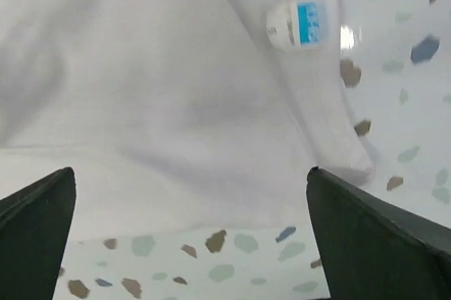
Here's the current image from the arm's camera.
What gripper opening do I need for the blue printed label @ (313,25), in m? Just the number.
0.014
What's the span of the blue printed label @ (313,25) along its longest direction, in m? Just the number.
0.021
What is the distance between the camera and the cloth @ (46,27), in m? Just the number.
0.215
